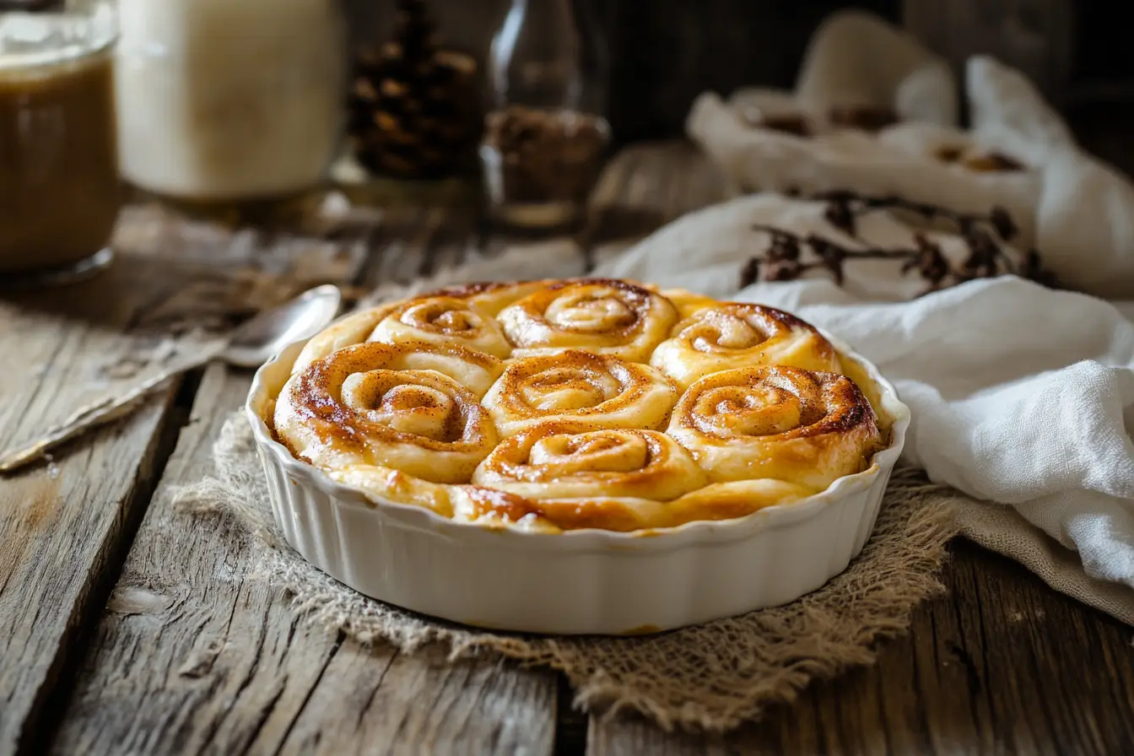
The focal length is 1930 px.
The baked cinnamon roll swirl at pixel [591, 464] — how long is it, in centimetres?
8.3
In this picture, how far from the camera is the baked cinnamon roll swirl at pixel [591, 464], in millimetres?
724
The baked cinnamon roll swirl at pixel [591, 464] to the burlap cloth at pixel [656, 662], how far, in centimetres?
7.8
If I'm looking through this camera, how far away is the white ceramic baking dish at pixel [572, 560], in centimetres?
69.6
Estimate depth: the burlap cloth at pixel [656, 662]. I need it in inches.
27.7
